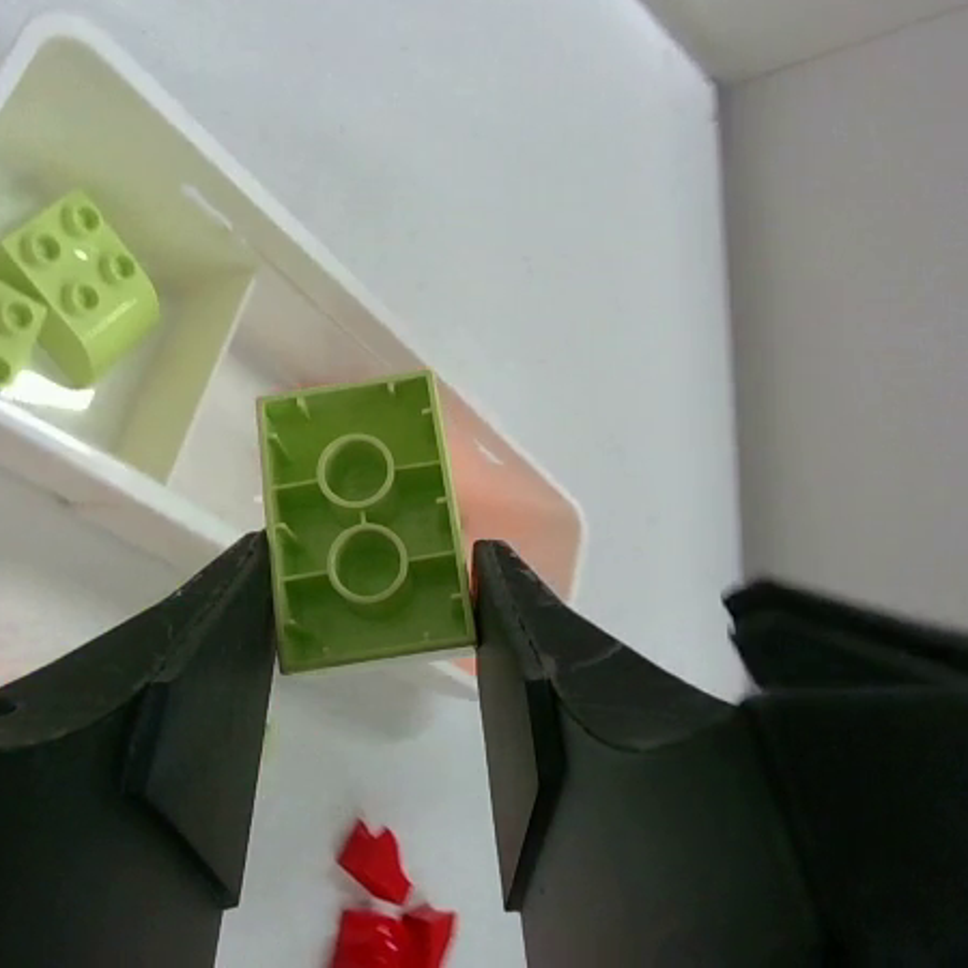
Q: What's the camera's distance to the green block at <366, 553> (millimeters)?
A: 142 millimeters.
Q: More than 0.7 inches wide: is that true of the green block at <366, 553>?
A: yes
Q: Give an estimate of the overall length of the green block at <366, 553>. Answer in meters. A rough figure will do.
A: Best guess, 0.05 meters.
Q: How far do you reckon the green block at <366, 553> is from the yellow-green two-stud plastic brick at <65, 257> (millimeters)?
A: ~144 millimeters
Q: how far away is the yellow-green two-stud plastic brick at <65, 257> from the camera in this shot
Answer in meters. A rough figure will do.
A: The camera is 0.23 meters from the yellow-green two-stud plastic brick at <65, 257>.
